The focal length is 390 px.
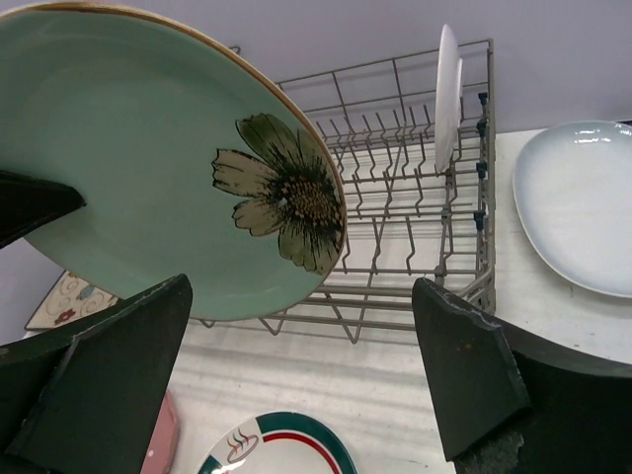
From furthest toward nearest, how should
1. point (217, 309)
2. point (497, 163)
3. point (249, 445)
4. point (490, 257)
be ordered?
point (497, 163), point (249, 445), point (490, 257), point (217, 309)

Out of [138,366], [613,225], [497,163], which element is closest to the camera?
[138,366]

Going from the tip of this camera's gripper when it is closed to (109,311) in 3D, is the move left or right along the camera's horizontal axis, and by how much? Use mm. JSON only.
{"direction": "left", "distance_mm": 50}

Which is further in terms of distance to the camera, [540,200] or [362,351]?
[540,200]

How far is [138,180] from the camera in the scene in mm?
210

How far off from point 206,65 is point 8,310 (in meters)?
0.837

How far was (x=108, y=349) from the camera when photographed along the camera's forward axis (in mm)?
91

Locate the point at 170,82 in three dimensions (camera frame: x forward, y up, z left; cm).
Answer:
(16.9, 7.1, 6.4)

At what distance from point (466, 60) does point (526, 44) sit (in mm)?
84

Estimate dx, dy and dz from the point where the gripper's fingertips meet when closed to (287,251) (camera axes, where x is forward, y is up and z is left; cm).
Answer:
(8.1, 1.1, 1.1)

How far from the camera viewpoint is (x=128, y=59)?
160 mm

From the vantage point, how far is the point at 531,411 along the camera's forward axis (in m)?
0.071

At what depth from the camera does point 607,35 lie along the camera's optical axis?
532 mm

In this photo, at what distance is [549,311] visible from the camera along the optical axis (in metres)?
0.437

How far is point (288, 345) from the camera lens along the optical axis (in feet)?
1.726

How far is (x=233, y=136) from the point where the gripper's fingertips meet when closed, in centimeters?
8.3

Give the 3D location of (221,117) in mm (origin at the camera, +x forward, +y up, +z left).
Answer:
(178, 58, 44)

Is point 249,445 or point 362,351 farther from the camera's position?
point 362,351

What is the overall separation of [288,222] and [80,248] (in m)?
0.137

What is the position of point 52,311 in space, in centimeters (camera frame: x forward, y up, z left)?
(74.2, -13.3, 51.1)

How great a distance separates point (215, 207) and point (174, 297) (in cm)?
9.3

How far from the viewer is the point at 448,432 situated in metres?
0.112

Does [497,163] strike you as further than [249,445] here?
Yes

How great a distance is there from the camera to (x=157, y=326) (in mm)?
120

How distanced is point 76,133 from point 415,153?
58.1 cm

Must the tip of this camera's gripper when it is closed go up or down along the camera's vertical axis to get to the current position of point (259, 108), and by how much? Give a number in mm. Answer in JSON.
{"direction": "up", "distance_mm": 75}

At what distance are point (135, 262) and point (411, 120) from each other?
0.590 meters
